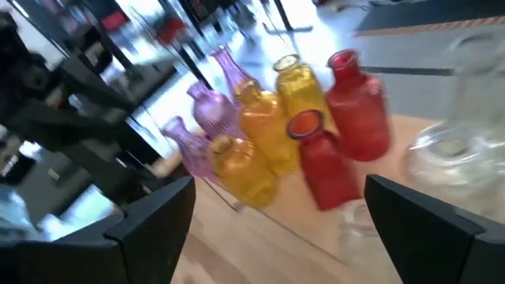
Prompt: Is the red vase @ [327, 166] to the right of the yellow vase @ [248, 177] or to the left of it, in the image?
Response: Right

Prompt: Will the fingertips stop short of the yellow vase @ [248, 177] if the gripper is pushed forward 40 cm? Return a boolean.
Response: False

